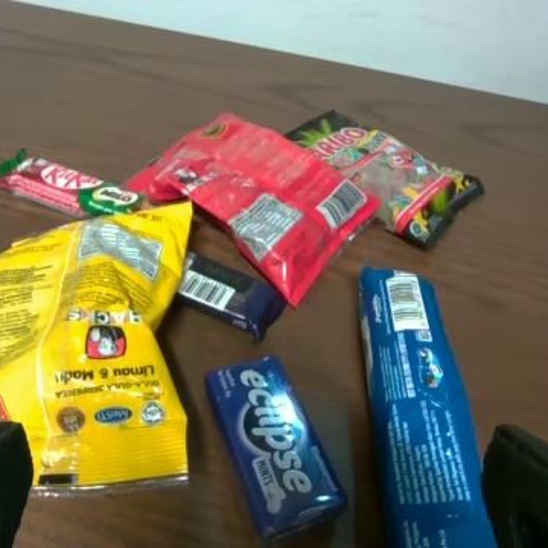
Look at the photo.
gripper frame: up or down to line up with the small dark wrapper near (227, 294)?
Shift down.

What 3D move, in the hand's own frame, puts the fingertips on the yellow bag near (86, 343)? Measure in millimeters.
It's 71mm to the left, 47mm down and 106mm forward in the gripper's frame.

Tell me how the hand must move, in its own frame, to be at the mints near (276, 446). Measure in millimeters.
The hand-frame displacement from the fingertips to the mints near (276, 446) is 10mm to the right, 90mm down and 90mm forward.

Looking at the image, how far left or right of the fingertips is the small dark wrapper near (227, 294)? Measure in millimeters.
Estimate: 14mm to the left.

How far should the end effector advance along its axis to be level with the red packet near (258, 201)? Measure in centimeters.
Approx. 23.0cm.

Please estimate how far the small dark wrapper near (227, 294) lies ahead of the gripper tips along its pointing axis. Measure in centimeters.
17.5cm ahead.

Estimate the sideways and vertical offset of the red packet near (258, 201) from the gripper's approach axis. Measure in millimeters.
To line the gripper up with the red packet near (258, 201) in its own frame, it should move 3mm to the right and 24mm down.

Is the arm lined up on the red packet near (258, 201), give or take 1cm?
No

